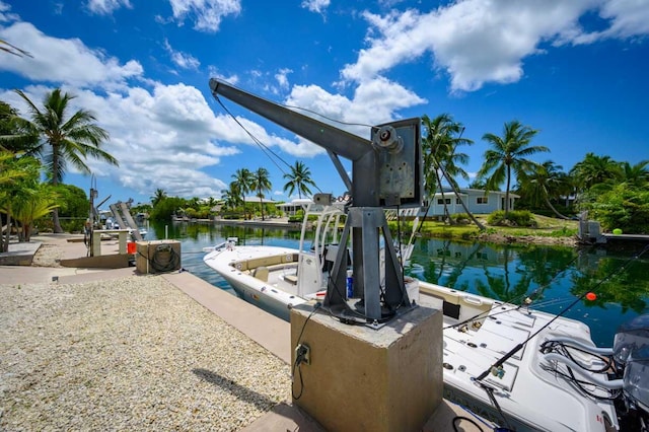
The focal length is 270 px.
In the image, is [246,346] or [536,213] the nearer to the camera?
[246,346]

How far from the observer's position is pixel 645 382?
2.15m

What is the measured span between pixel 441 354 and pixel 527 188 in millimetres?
40456

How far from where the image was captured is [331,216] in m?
5.42

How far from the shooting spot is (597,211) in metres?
17.9

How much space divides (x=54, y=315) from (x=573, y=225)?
106 ft

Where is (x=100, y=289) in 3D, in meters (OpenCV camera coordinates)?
(-4.90, 1.61, 6.02)

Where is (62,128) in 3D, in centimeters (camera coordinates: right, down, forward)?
(-1717, -575, 1798)

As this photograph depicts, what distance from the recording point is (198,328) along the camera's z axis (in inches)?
163

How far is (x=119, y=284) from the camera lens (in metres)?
6.37

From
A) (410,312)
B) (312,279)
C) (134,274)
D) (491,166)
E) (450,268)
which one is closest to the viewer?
(410,312)

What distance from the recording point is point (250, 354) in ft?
11.2

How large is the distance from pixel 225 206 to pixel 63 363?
59.0m

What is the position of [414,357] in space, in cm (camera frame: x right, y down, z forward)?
(63, 100, 194)

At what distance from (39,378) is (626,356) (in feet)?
19.8

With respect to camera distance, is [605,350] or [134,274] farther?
[134,274]

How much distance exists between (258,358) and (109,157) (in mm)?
23773

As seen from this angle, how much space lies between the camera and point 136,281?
21.7 ft

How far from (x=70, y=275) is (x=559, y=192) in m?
46.1

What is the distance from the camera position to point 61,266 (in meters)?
8.96

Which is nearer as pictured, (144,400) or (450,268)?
(144,400)

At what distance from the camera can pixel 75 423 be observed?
2.32m

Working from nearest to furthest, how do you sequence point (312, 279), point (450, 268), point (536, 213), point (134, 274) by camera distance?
point (312, 279) → point (134, 274) → point (450, 268) → point (536, 213)
